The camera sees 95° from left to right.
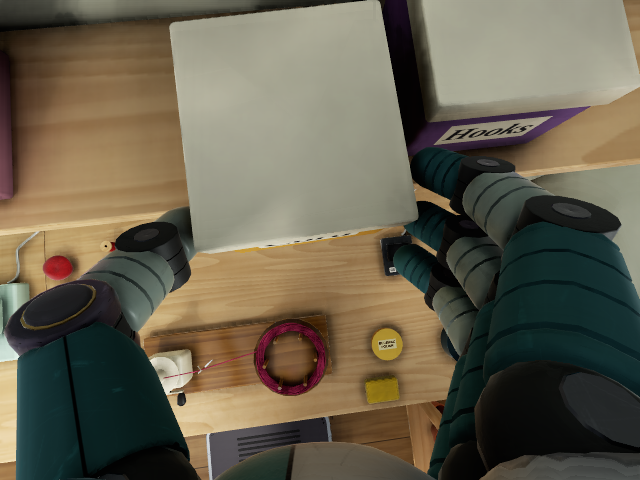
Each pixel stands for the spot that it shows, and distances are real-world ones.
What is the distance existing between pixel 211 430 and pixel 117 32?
2.933ft

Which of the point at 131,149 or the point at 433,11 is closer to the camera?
the point at 433,11

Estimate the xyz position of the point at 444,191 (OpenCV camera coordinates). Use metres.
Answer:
(0.070, -0.027, 0.164)

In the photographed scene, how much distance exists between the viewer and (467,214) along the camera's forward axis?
5.92 inches

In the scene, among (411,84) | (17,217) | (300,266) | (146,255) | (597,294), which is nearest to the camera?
(597,294)

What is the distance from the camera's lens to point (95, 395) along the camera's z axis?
3.28 inches

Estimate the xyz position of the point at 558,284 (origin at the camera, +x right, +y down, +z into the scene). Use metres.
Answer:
(0.059, 0.011, 0.072)

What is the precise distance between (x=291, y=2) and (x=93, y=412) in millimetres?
327

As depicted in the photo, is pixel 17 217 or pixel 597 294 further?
pixel 17 217

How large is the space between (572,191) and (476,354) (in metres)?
1.245

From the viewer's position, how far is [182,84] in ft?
0.547

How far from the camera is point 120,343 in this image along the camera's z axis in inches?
4.08

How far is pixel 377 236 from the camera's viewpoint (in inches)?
33.84

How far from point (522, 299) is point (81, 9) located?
37.6 centimetres

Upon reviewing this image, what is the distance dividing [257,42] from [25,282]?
104.7 centimetres

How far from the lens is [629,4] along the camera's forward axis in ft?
0.920

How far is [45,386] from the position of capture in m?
0.086

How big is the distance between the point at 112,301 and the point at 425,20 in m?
0.223

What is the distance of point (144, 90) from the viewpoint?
25.8 cm

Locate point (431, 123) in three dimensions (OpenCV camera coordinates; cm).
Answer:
(7.6, -7.9, 19.9)

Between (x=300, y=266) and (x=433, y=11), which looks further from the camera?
(x=300, y=266)

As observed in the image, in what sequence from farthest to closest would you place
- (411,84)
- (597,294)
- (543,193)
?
(411,84) → (543,193) → (597,294)

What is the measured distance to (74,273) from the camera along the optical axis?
824mm
